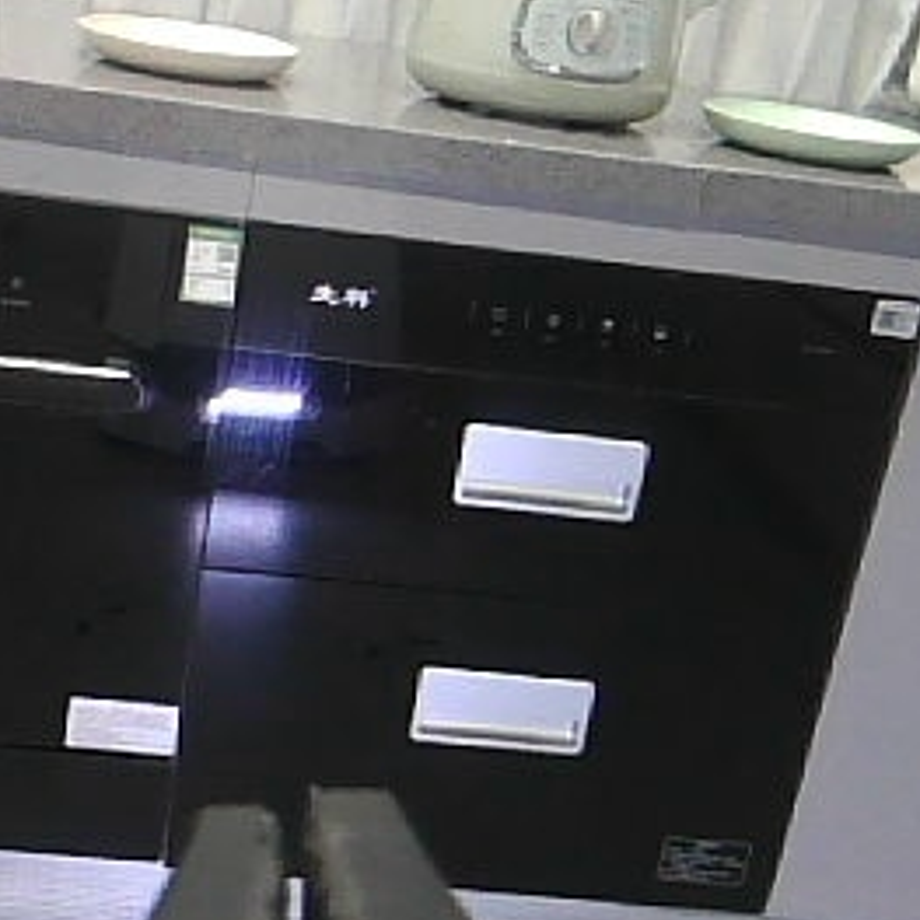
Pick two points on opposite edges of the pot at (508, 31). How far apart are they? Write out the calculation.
True size ≈ 24.5 cm
Edge pixels: (415, 19), (675, 55)
Apparent size = √((675 − 415)² + (55 − 19)²) = 262 px
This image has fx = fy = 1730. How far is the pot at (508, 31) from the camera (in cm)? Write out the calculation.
Depth = focal length × true size ÷ apparent size = 1730 × 24.5 ÷ 262 = 161.8 cm
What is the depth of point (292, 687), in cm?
158.7
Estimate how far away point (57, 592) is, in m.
1.506
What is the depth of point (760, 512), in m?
1.553
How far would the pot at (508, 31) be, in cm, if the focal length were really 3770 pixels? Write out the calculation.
Depth = focal length × true size ÷ apparent size = 3770 × 24.5 ÷ 262 = 352.5 cm
